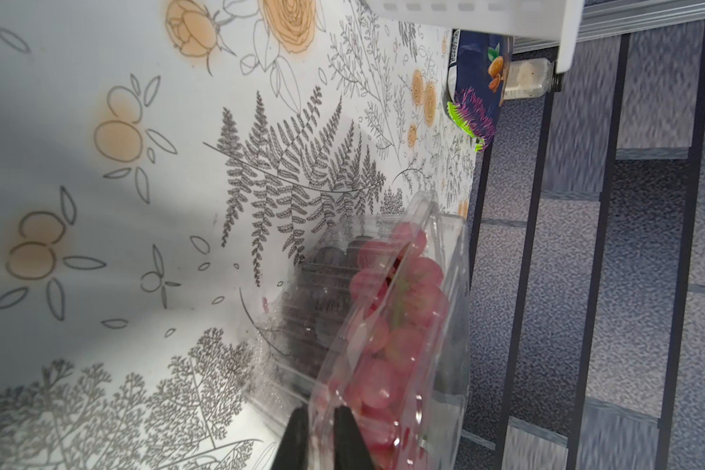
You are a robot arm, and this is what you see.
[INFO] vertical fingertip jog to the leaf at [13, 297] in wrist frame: 41 mm up
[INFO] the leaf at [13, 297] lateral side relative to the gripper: left
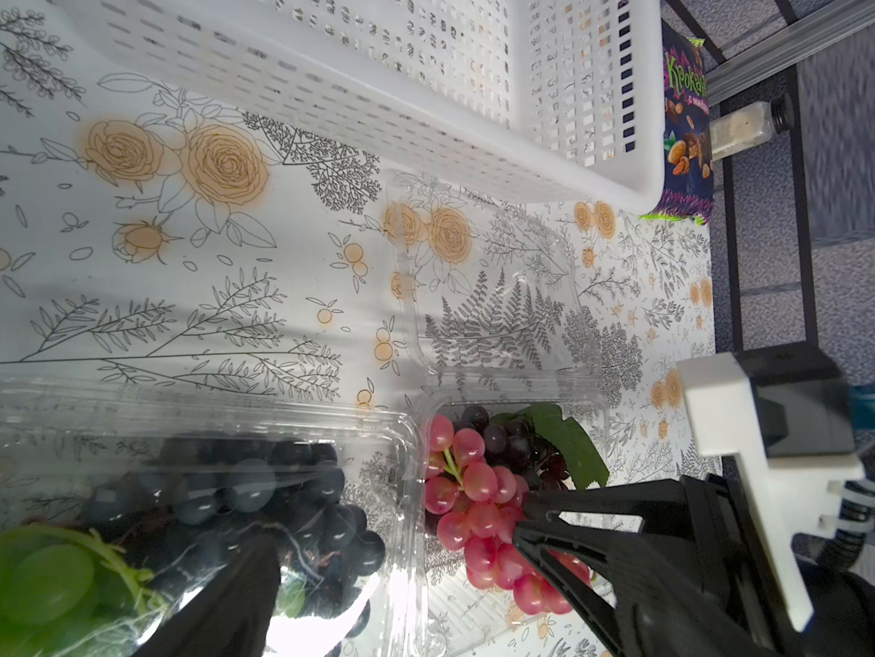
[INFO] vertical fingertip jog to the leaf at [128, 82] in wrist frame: 107 mm up
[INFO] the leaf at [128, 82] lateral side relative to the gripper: left
